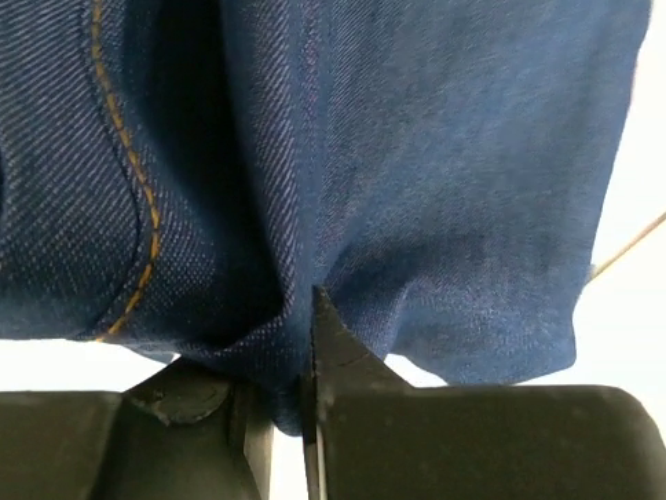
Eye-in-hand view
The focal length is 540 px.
Input: Between point <248, 323> and point <608, 256>, which is at greater depth?
Output: Point <608, 256>.
Input: What is the distance between the camera and point <402, 398>? No need to be exact.
Output: Around 3 cm.
Input: Along the viewing direction, how far away is point <486, 345>? No need to be exact.
Output: Around 20 cm.
Input: Quick check: how far is point <248, 323> from point <608, 256>? No need to be exact.
Output: Around 33 cm.
Input: Point <617, 331> and point <617, 404>: which one is nearer to the camera?
Output: Point <617, 404>.
Input: Quick one: depth of point <615, 427>? No need to be exact.
Output: Around 3 cm.
